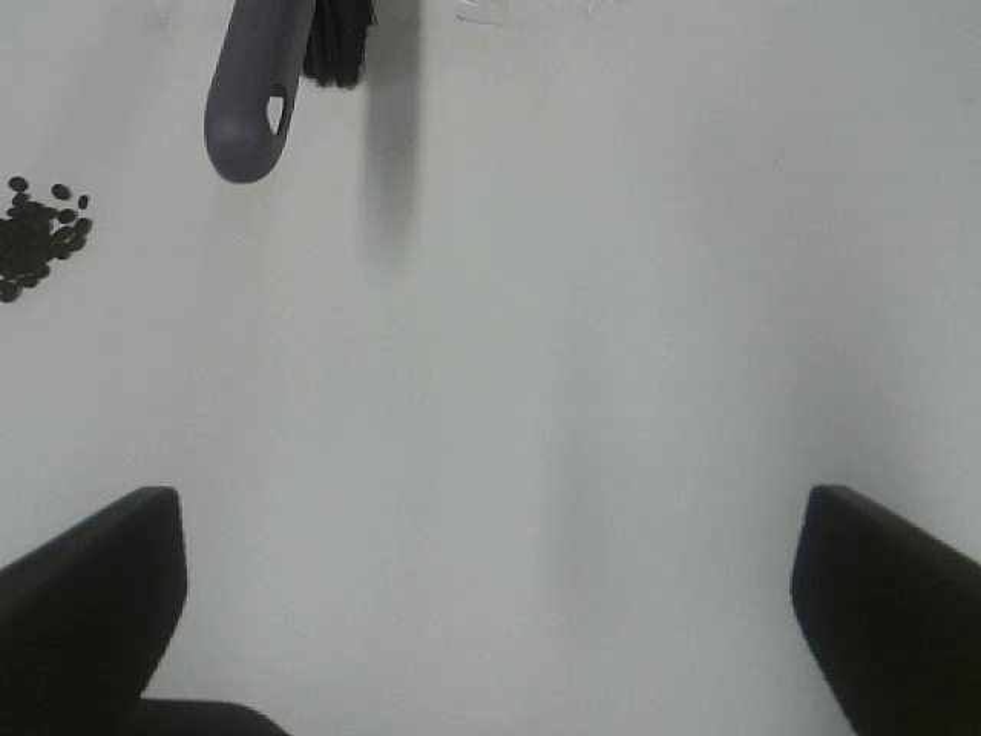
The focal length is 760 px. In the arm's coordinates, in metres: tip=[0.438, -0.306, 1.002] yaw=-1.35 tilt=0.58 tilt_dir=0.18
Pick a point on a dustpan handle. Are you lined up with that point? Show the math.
Dustpan handle: at (261, 62)
Going straight down, the gripper lands at: (461, 517)
Gap right in the image ~ -0.079 m
Gap up in the image ~ 0.172 m
Image right, in the arm's axes = (cos(yaw), sin(yaw)) = (cos(-1.35), sin(-1.35)) = (0.219, -0.976)
Image up, in the arm's axes = (-sin(yaw), cos(yaw)) = (0.976, 0.219)
Move = gap right * image right + gap up * image up = -0.079 * (0.219, -0.976) + 0.172 * (0.976, 0.219) = (0.151, 0.115) m
New position = tip + move = (0.438, -0.306) + (0.151, 0.115) = (0.589, -0.191) m
Length of the move = sqrt(0.151**2 + 0.115**2) = 0.190 m
Lined up (within 0.02 m)? 0.190 >= 0.02, so no
